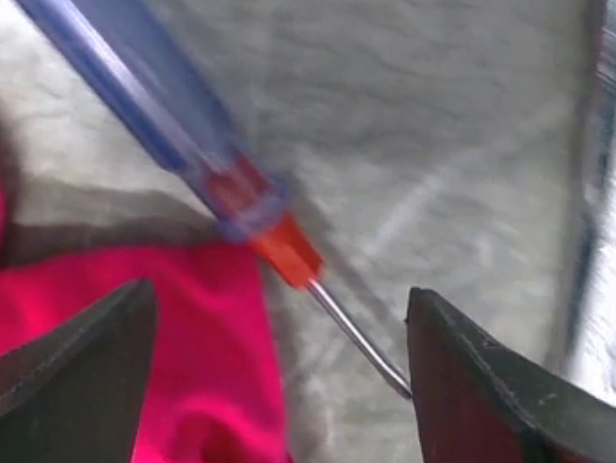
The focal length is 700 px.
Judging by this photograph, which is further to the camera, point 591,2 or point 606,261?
point 606,261

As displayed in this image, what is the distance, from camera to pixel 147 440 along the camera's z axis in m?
0.160

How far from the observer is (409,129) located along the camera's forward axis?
172mm

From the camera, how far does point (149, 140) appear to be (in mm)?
157

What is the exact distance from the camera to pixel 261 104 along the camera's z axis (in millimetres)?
168

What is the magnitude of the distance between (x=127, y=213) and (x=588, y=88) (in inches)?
4.74

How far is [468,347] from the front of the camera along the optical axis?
106 millimetres

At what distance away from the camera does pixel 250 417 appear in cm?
18.5

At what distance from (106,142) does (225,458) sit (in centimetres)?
8.8

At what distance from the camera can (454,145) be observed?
175 millimetres

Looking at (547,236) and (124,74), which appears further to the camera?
(547,236)

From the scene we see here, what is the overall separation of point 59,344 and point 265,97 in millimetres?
84

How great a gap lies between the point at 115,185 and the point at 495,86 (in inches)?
3.86

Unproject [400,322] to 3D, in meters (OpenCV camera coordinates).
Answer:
(0.028, 0.027, 0.209)

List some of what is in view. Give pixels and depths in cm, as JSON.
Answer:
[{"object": "blue-handled screwdriver", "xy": [124, 70], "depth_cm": 14.8}]

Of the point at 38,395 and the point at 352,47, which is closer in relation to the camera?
the point at 38,395

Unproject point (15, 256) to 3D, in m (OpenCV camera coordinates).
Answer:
(-0.081, 0.007, 0.193)

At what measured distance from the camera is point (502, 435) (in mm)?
79
